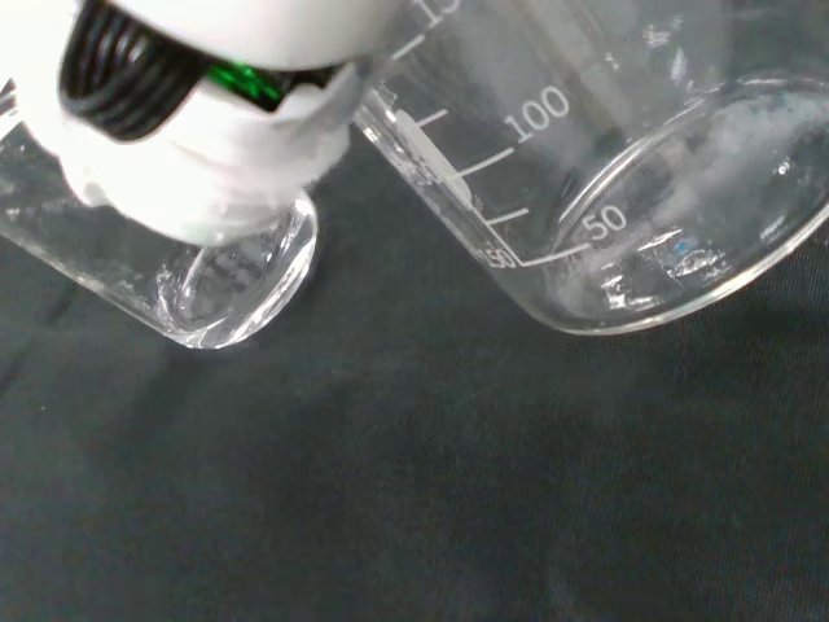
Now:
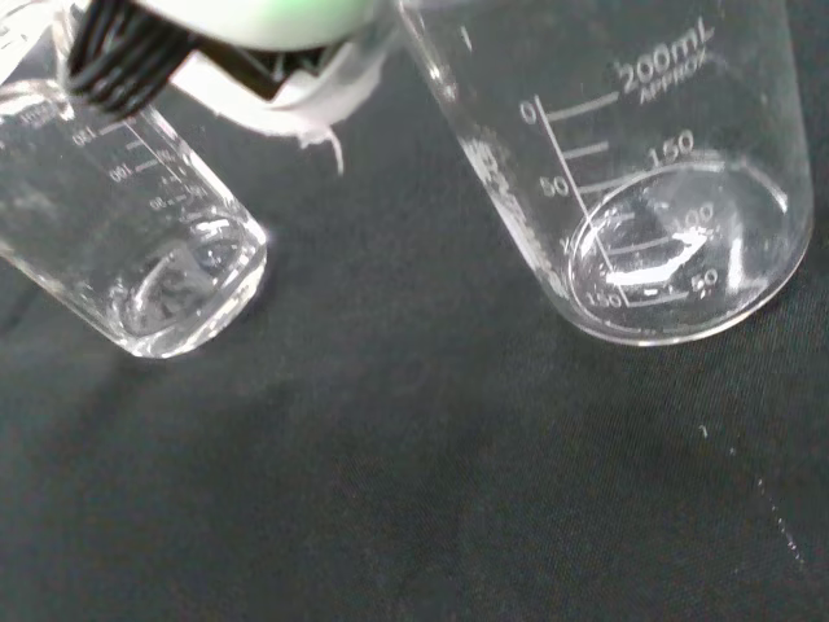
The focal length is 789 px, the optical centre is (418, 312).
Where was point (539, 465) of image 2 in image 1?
[635, 488]
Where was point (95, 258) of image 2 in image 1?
[134, 254]
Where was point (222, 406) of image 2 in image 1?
[279, 405]
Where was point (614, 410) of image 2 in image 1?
[721, 424]
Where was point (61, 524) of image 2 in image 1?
[125, 531]
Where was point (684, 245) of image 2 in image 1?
moved
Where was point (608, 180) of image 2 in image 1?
moved
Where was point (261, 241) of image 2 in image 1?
[307, 217]
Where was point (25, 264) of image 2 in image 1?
[62, 266]
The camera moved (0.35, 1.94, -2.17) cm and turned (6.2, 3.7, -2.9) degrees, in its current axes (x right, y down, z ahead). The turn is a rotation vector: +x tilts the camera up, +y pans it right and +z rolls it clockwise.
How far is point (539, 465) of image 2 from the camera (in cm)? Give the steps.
In image 1: (635, 488)
Lens distortion: small
Corrected for the turn = (635, 488) rotated by (-6.2, -3.7, 2.9) degrees = (575, 587)
Parallax in y = 587 − 465 = 122 px
Pixels from centre = 587 − 312 = 275 px
Depth = (focal length × move down − pixels from centre × move ahead) / parallax = (789 × 1.94 − 275 × (-2.17)) / 122 = (1530.66 − (-596.75)) / 122 = 2127.41 / 122 = 17.4 cm
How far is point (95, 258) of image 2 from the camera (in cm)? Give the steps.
In image 1: (134, 254)
Lens distortion: small
Corrected for the turn = (134, 254) rotated by (-6.2, -3.7, 2.9) degrees = (77, 323)
Parallax in y = 323 − 258 = 65 px
Pixels from centre = 323 − 312 = 11 px
Depth = (focal length × move down − pixels from centre × move ahead) / parallax = (789 × 1.94 − 11 × (-2.17)) / 65 = (1530.66 − (-23.87)) / 65 = 1554.53 / 65 = 23.9 cm
